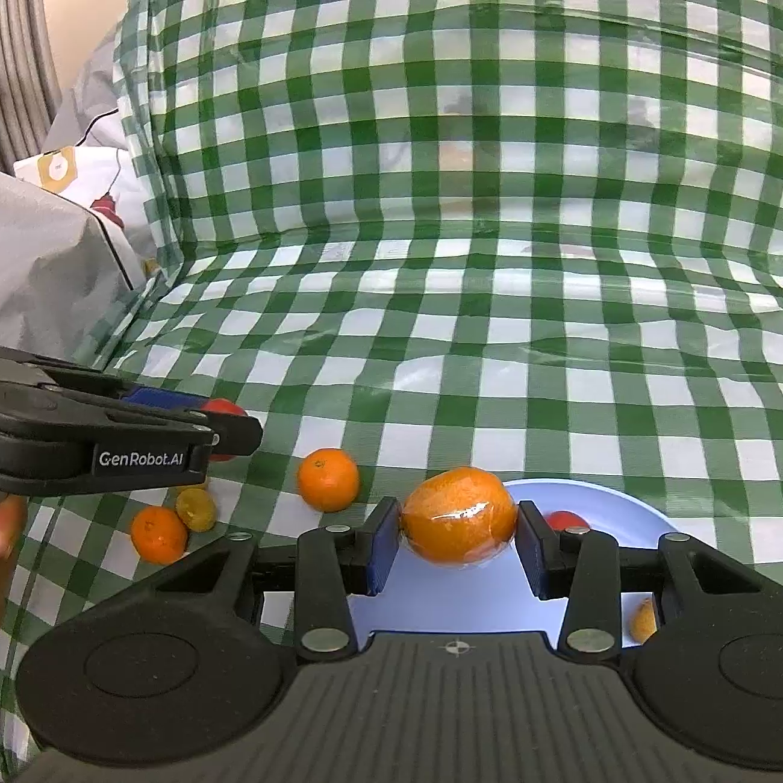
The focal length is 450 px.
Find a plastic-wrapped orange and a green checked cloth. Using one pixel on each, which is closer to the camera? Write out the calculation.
Plastic-wrapped orange: pixel (461, 515), depth ≈ 13.1 cm
Green checked cloth: pixel (631, 246), depth ≈ 42.8 cm
Depths: 13.1 < 42.8
Closer: plastic-wrapped orange
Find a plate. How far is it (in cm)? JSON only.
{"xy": [487, 596], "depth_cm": 22.4}
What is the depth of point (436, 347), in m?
0.349
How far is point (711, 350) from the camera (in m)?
0.331
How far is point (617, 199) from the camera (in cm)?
40.7
